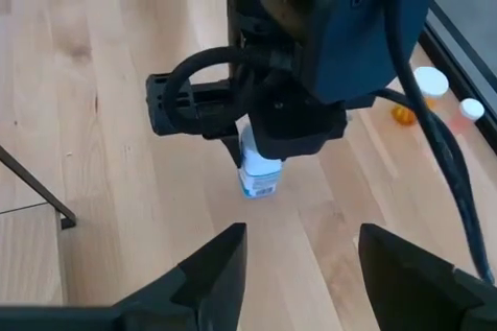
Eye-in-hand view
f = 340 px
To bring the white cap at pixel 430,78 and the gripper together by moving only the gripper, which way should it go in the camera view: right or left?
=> right
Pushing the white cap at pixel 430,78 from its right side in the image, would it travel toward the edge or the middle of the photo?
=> the middle
